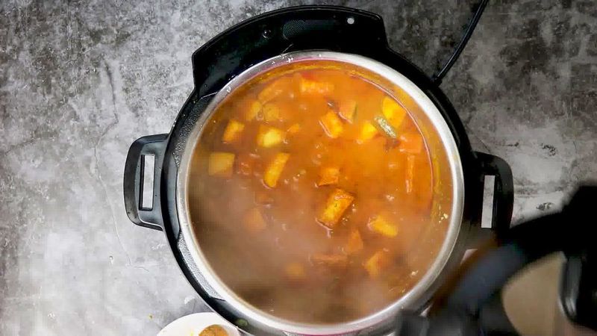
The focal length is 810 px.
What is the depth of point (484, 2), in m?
0.740
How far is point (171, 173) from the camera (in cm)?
66.4
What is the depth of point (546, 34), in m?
0.762
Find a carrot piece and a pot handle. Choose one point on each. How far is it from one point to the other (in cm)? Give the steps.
Carrot piece: at (335, 207), depth: about 66.5 cm
Pot handle: at (138, 181), depth: about 70.8 cm
Gap in the image plane: about 17.1 cm
Depth gap = 70.8 - 66.5 = 4.3 cm
Distance = sqrt(gap in the image plane^2 + depth gap^2) = sqrt(17.1^2 + 4.3^2) = 17.6 cm
